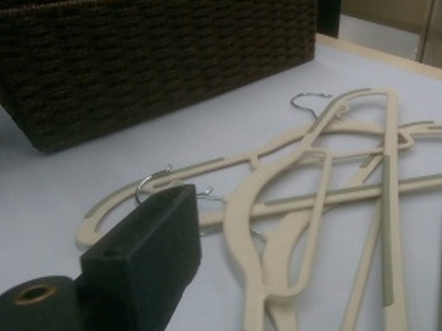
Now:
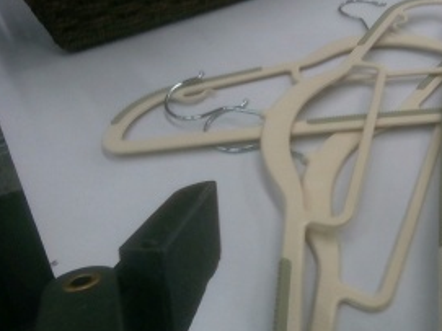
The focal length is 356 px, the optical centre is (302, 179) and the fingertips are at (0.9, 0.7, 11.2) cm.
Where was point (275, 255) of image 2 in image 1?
[237, 328]
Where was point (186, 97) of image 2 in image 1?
[155, 188]
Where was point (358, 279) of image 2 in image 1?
out of view
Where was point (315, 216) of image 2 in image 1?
[273, 289]
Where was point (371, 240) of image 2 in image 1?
[324, 307]
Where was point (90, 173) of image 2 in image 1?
[63, 266]
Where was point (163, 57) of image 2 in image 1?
[135, 153]
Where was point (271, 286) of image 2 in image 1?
out of view
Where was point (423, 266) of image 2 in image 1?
[371, 327]
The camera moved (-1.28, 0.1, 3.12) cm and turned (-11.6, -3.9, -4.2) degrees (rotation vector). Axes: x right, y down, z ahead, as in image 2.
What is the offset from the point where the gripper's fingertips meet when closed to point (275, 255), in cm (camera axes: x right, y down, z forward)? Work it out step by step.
Same point in image 1: (237, 328)
Lens distortion: small
Without the rotation = (237, 328) rotated by (11.6, 3.9, 4.2) degrees = (257, 244)
Parallax in x = 257 − 275 = -18 px
Pixels from centre = 257 − 302 = -45 px
Depth = (focal length × move right − pixels from centre × move ahead) / parallax = (356 × (-1.28) − (-45) × 3.12) / (-18) = (-455.68 − (-140.4)) / (-18) = -315.28 / (-18) = 17.5 cm
Right of the camera = (x − centre x) × depth / focal length = (275 − 302) × 17.5 / 356 = -1.3 cm
Down from the camera = (y − centre y) × depth / focal length = (255 − 179) × 17.5 / 356 = 3.7 cm
Offset = (right, down, depth) − fingertips = (-1.3, 3.7, 17.5) − (0.9, 0.7, 11.2) = (-2.2, 3.0, 6.3) cm
Between the fingers? no
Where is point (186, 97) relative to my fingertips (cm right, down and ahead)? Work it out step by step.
Same point in image 1: (155, 188)
Lens distortion: small
Without the rotation = (155, 188) rotated by (11.6, 3.9, 4.2) degrees = (183, 106)
Parallax in y = 106 − 97 = 9 px, too small to triangulate
Depth ≈ 27.1 cm
Right of the camera = (x − centre x) × depth / focal length = (186 − 302) × 27.1 / 356 = -8.8 cm
Down from the camera = (y − centre y) × depth / focal length = (97 − 179) × 27.1 / 356 = -6.2 cm
Offset = (right, down, depth) − fingertips = (-8.8, -6.2, 27.1) − (0.9, 0.7, 11.2) = (-9.7, -6.9, 15.9) cm
Between the fingers? no
